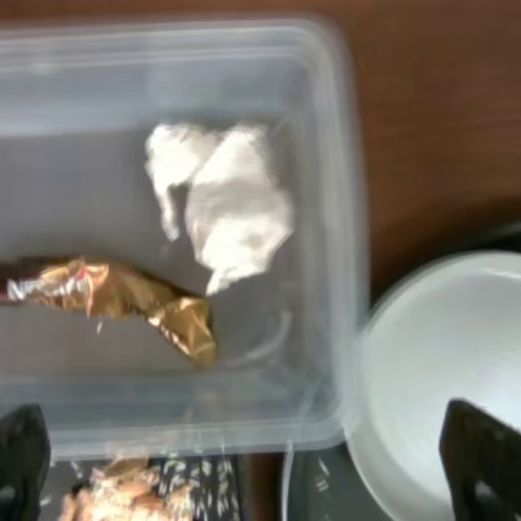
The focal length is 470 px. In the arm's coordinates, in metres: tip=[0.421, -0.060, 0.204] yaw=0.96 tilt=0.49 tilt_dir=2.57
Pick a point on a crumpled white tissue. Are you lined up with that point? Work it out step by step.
Crumpled white tissue: at (217, 203)
Going straight down, the gripper lands at: (253, 324)
Offset right in the image ≈ -0.020 m
Offset up in the image ≈ 0.071 m
Image right, in the arm's axes = (cos(yaw), sin(yaw)) = (cos(0.96), sin(0.96)) = (0.574, 0.819)
Image up, in the arm's axes = (-sin(yaw), cos(yaw)) = (-0.819, 0.574)
Move = offset right × image right + offset up × image up = -0.020 × (0.574, 0.819) + 0.071 × (-0.819, 0.574) = (-0.070, 0.024) m
New position = tip + move = (0.421, -0.060) + (-0.070, 0.024) = (0.351, -0.036) m
Distance to move = √((-0.070)² + 0.024²) = 0.074 m
Lined up (within 0.02 m)? 0.074 ≥ 0.02, so no
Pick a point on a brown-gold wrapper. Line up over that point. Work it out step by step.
Brown-gold wrapper: at (96, 291)
Going straight down, the gripper lands at: (253, 324)
Offset right in the image ≈ -0.093 m
Offset up in the image ≈ 0.020 m
Image right, in the arm's axes = (cos(yaw), sin(yaw)) = (cos(0.96), sin(0.96)) = (0.574, 0.819)
Image up, in the arm's axes = (-sin(yaw), cos(yaw)) = (-0.819, 0.574)
Move = offset right × image right + offset up × image up = -0.093 × (0.574, 0.819) + 0.020 × (-0.819, 0.574) = (-0.070, -0.065) m
New position = tip + move = (0.421, -0.060) + (-0.070, -0.065) = (0.351, -0.125) m
Distance to move = √((-0.070)² + (-0.065)²) = 0.096 m
Lined up before the move (within 0.02 m)? 0.096 ≥ 0.02, so no
